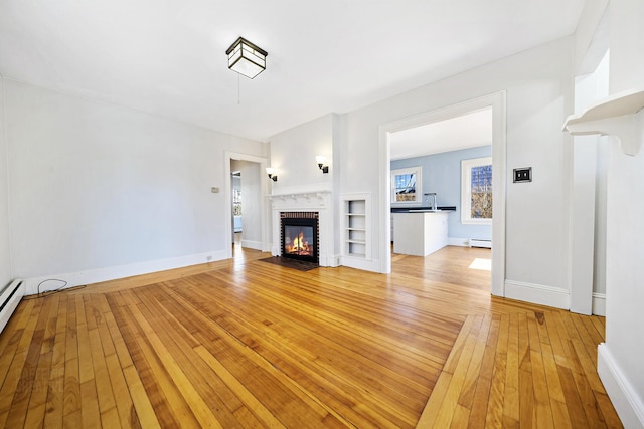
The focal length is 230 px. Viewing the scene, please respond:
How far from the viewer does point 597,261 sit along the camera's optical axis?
2.11 meters

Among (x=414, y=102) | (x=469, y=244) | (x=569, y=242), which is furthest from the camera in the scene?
(x=469, y=244)

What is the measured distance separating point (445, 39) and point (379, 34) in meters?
0.67

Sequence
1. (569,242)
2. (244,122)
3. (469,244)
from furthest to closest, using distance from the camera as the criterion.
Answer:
(469,244)
(244,122)
(569,242)

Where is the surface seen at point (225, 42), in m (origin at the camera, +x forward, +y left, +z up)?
(2.25, 0.94, 1.69)

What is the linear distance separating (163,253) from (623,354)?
17.1 ft

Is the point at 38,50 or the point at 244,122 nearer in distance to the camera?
the point at 38,50

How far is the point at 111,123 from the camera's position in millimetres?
3570

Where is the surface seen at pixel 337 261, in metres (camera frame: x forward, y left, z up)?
(4.15, -0.28, -0.86)

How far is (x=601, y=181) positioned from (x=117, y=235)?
19.7 feet

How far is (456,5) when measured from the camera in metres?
1.89

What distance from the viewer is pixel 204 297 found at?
2.75 metres

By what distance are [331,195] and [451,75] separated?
7.68 ft

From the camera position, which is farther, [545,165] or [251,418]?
[545,165]

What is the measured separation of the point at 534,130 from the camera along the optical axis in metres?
2.39

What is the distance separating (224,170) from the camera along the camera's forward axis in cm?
493

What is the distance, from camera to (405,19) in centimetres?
202

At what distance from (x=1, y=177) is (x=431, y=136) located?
669 cm

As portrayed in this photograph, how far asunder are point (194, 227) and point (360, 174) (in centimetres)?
335

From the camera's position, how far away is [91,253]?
11.1ft

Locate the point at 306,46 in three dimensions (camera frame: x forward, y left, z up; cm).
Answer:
(234, 16, 172)

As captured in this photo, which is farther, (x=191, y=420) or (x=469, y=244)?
(x=469, y=244)

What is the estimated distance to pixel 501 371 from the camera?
4.76ft
